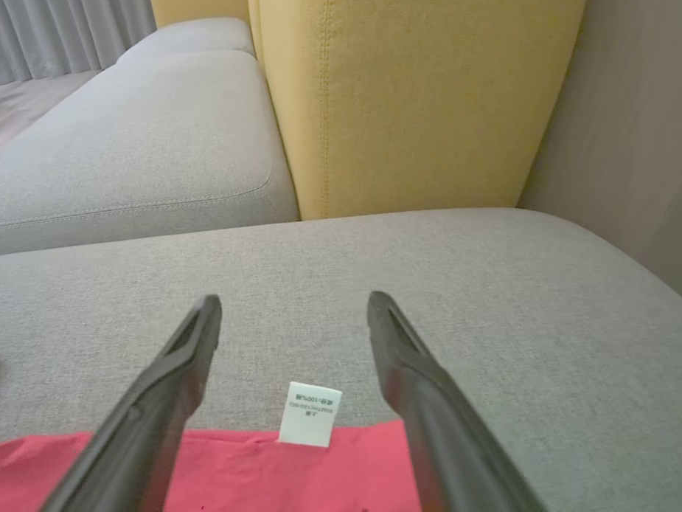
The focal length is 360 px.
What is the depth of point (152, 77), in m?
0.952
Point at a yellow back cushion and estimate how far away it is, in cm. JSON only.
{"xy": [406, 91], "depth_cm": 38.3}
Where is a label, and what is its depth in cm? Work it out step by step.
Location: (310, 414)
Opposite edges: (284, 410), (334, 421)
Span in the image = sqrt((334 - 284)**2 + (421 - 410)**2) = 51 px
Real span ~ 2.5 cm
Depth = focal length * real span / span in the image = 360 * 2.5 / 51 = 17.6 cm
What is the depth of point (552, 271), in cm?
29.3
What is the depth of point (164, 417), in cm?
7.1
